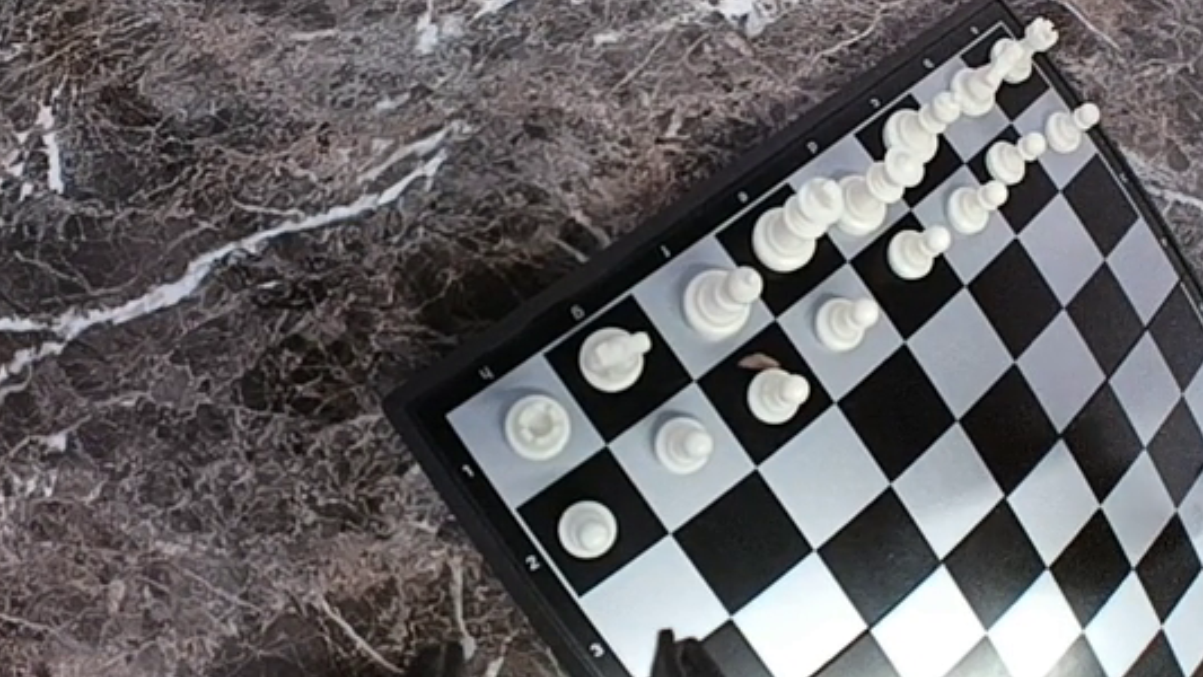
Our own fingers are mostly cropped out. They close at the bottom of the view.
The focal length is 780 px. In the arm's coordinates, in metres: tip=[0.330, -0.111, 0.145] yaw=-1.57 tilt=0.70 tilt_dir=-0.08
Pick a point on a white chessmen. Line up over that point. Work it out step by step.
White chessmen: at (721, 296)
Spot straight below the gripper: (531, 574)
Offset right in the picture ≈ 0.055 m
Offset up in the picture ≈ 0.078 m
Picture right, in the arm's axes = (cos(yaw), sin(yaw)) = (cos(-1.57), sin(-1.57)) = (0.001, -1.000)
Picture up, in the arm's axes = (-sin(yaw), cos(yaw)) = (1.000, 0.001)
Move = offset right × picture right + offset up × picture up = 0.055 × (0.001, -1.000) + 0.078 × (1.000, 0.001) = (0.078, -0.055) m
Target = tip + move = (0.330, -0.111) + (0.078, -0.055) = (0.408, -0.166) m
Length of the move = √(0.078² + (-0.055)²) = 0.095 m
Lined up already (within 0.02 m)? 0.095 ≥ 0.02, so no
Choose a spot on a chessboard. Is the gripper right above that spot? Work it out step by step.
Chessboard: at (935, 549)
Spot straight below the gripper: (531, 574)
Offset right in the picture ≈ 0.125 m
Offset up in the picture ≈ -0.002 m
Picture right, in the arm's axes = (cos(yaw), sin(yaw)) = (cos(-1.57), sin(-1.57)) = (0.001, -1.000)
Picture up, in the arm's axes = (-sin(yaw), cos(yaw)) = (1.000, 0.001)
Move = offset right × picture right + offset up × picture up = 0.125 × (0.001, -1.000) + (-0.002) × (1.000, 0.001) = (-0.002, -0.125) m
Target = tip + move = (0.330, -0.111) + (-0.002, -0.125) = (0.328, -0.236) m
Length of the move = √((-0.002)² + (-0.125)²) = 0.125 m
Lined up (within 0.02 m)? 0.125 ≥ 0.02, so no
